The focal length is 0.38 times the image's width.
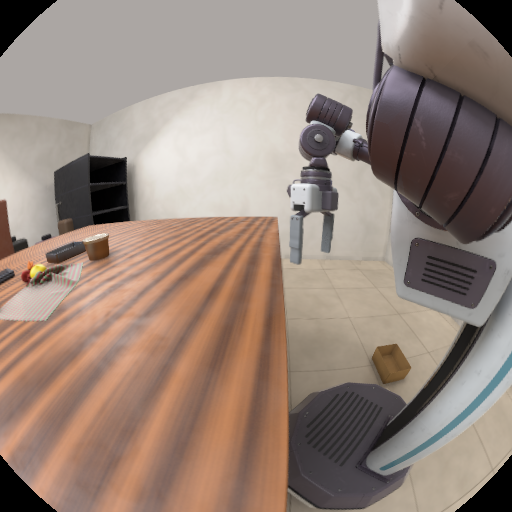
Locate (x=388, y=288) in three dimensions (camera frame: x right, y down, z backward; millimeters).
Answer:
(1428, 350, -1749)

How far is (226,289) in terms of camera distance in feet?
0.998

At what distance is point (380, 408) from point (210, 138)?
2.951 metres

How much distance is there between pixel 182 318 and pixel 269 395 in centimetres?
14.7

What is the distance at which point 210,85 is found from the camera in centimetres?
194.6

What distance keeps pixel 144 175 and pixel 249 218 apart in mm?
2389

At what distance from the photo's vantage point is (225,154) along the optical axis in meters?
2.289

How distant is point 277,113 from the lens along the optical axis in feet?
6.705

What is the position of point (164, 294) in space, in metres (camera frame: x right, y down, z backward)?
(-0.145, 0.061, -0.283)

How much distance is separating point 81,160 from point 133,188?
1085 mm

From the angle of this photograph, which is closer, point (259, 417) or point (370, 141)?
point (370, 141)

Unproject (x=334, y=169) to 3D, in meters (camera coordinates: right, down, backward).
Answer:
(1.016, -1.119, -2.217)

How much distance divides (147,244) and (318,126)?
58.7 cm

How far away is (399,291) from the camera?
211 mm

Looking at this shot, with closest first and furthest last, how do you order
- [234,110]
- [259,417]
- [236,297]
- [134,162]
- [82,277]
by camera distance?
[259,417], [236,297], [82,277], [234,110], [134,162]

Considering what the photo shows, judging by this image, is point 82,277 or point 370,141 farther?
point 82,277

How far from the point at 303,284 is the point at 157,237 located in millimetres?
1575

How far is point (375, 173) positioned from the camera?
10.3cm

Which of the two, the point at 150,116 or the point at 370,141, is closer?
the point at 370,141

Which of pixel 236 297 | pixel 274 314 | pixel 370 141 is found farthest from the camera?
pixel 236 297

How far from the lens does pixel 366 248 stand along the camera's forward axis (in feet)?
8.227

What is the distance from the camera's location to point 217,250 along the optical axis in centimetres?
50.2

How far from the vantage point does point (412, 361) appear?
0.827 meters
